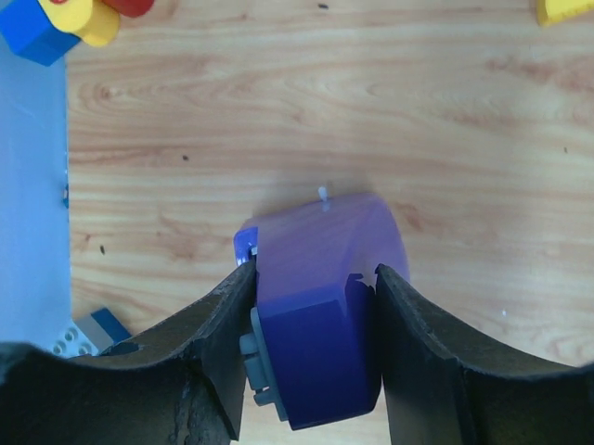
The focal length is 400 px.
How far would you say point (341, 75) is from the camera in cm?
29.6

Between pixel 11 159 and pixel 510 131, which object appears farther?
pixel 11 159

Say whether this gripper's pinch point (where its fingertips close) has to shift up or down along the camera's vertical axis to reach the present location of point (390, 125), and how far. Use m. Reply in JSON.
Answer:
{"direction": "up", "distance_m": 0.090}

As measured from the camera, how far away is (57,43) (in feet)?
1.08

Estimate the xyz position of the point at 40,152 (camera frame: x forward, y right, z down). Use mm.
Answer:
(360, -222, -61)

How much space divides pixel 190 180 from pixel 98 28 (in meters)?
0.14

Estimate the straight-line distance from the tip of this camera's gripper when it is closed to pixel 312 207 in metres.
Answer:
0.15

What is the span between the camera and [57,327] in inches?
14.81

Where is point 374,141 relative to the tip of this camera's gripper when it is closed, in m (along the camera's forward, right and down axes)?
(0.146, 0.050, -0.079)

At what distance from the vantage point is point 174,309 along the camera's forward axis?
1.126 ft

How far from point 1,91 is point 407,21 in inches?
12.37

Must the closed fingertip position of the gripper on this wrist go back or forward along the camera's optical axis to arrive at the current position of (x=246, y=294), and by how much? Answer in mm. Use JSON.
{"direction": "back", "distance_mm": 30}

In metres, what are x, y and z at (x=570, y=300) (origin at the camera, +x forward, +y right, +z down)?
(0.272, 0.195, 0.056)

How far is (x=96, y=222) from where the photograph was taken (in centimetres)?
35.3

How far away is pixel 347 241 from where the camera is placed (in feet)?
0.48

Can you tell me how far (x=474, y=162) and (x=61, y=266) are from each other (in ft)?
1.19

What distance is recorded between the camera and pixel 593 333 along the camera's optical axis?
27.0cm

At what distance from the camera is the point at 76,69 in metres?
0.35

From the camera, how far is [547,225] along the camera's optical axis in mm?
272

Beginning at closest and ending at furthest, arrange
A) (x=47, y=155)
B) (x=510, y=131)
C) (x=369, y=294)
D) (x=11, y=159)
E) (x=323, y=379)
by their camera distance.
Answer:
(x=323, y=379) → (x=369, y=294) → (x=510, y=131) → (x=11, y=159) → (x=47, y=155)

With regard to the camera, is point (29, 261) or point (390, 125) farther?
point (29, 261)

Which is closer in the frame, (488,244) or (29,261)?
(488,244)

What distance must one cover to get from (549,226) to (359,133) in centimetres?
15.1

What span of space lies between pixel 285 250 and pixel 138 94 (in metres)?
0.25

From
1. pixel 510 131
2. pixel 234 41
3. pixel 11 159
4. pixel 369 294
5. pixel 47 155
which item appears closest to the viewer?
pixel 369 294

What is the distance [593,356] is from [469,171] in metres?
0.16

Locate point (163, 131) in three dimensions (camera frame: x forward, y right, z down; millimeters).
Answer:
(332, -107, -74)
